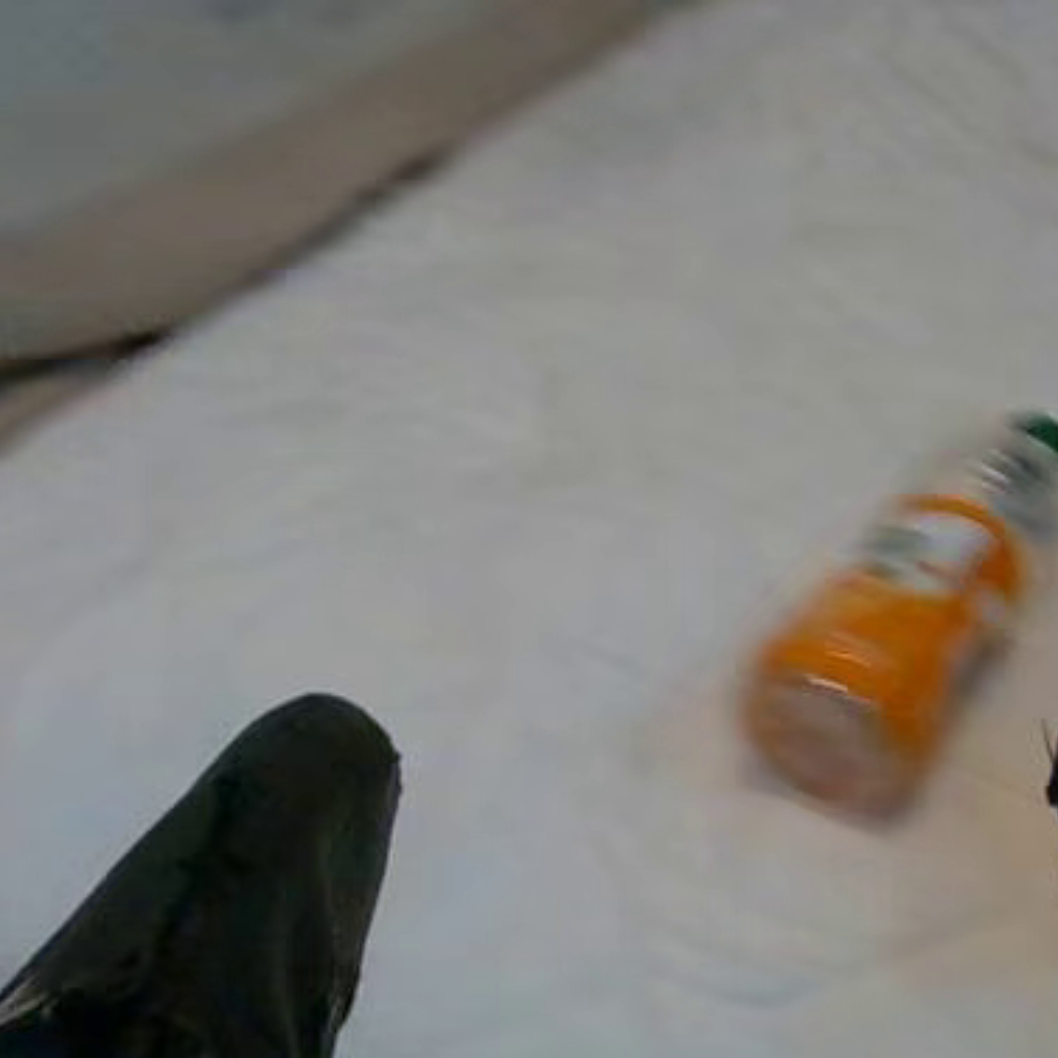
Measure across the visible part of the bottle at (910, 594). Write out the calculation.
True span ≈ 5.3 cm
Edges: (855, 562), (997, 646)
Span in pixels = sqrt((997 - 855)^2 + (646 - 562)^2) = 165 px
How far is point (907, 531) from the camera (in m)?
0.37
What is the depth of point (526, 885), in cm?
33.8
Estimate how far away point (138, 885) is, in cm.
7.0
